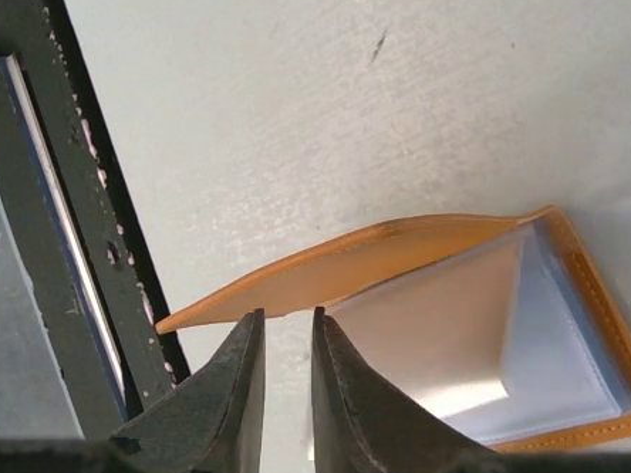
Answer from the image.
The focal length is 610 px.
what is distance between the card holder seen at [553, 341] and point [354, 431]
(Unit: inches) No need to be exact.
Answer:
5 in.
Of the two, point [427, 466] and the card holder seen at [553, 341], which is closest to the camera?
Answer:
Point [427, 466].
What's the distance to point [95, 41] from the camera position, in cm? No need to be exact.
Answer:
31 cm.
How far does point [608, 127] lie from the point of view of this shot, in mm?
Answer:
180 mm.
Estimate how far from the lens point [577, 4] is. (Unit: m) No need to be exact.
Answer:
0.18 m.
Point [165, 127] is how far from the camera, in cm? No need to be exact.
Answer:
30 cm.
